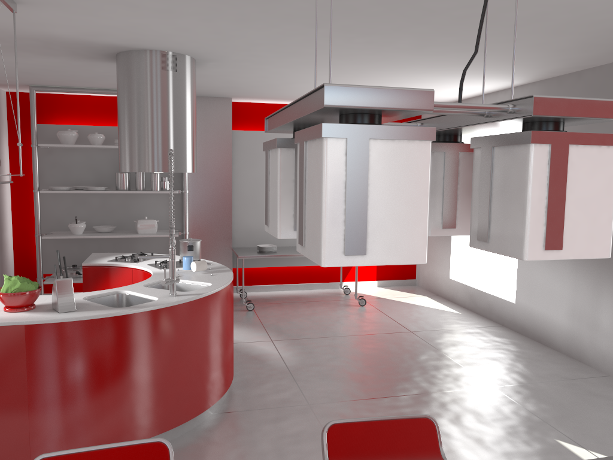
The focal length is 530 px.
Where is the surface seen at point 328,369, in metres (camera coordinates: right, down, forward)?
(0.19, 1.19, 4.53)

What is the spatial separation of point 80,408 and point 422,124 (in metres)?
2.81

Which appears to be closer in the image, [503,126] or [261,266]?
[503,126]

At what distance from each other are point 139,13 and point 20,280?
1.70m

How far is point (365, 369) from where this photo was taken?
4.53m

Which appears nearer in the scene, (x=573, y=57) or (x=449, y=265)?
(x=573, y=57)

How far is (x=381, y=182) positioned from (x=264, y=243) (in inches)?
263

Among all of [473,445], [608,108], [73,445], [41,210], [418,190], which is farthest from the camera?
[41,210]

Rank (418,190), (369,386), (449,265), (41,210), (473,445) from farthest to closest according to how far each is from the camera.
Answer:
1. (449,265)
2. (41,210)
3. (369,386)
4. (473,445)
5. (418,190)

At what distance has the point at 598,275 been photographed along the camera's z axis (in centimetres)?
456

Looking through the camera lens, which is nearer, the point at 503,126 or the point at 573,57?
the point at 503,126

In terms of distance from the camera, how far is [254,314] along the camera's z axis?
624cm

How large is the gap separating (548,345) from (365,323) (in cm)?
186

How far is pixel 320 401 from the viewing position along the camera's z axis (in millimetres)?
3883

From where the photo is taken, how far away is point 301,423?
3.54 meters

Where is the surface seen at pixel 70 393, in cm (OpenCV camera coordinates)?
(-127, 88, 285)

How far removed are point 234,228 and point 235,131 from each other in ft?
4.12

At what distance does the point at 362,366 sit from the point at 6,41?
3.79 m

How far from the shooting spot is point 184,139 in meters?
4.36

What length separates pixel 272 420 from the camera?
358 centimetres

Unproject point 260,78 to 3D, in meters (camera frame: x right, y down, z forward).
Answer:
(-0.46, -1.52, 5.31)

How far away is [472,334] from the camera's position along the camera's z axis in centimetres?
557

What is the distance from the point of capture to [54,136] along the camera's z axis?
6337mm
